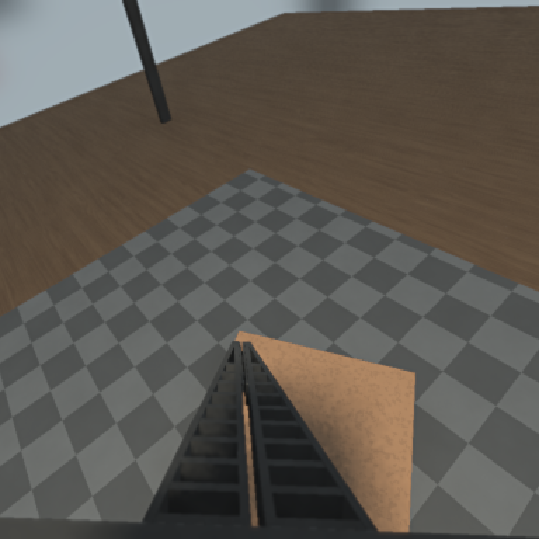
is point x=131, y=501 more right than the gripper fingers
Nope
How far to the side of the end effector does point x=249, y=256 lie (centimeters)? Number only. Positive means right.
2.5
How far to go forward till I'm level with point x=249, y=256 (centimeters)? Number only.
39.3
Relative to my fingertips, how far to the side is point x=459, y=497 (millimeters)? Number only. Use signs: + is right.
191
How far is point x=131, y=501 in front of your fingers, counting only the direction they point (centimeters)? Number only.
13.6
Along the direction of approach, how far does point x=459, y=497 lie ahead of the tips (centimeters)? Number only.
10.4
